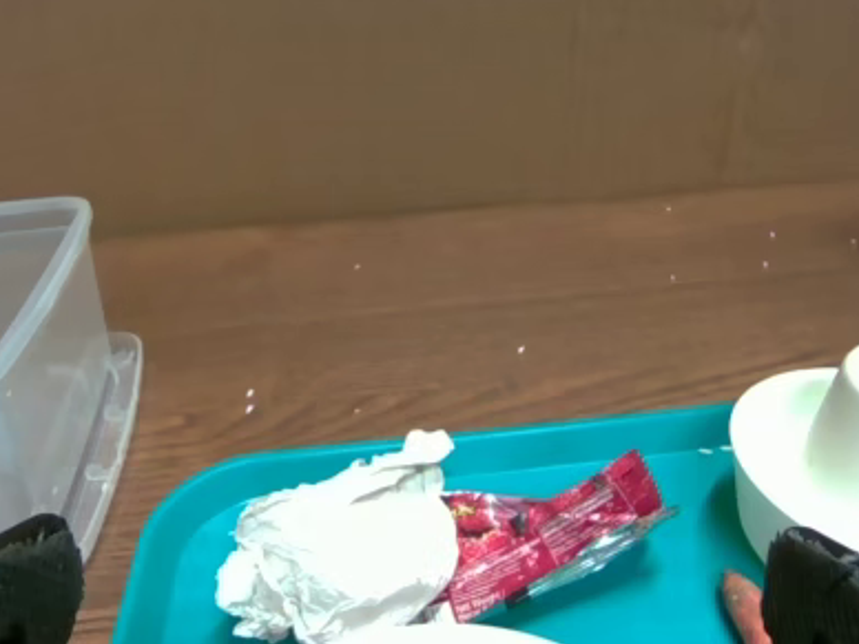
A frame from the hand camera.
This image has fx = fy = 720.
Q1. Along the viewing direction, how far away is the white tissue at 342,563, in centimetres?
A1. That's 25.2 cm.

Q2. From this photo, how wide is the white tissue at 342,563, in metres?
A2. Approximately 0.054 m.

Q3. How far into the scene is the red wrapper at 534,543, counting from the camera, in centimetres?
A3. About 28.0 cm from the camera.

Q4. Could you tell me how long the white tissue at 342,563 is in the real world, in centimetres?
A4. My estimate is 8.9 cm.

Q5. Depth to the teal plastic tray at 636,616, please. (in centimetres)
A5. 27.1 cm from the camera.

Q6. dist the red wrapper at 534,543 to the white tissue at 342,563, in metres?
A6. Straight line: 0.077 m.

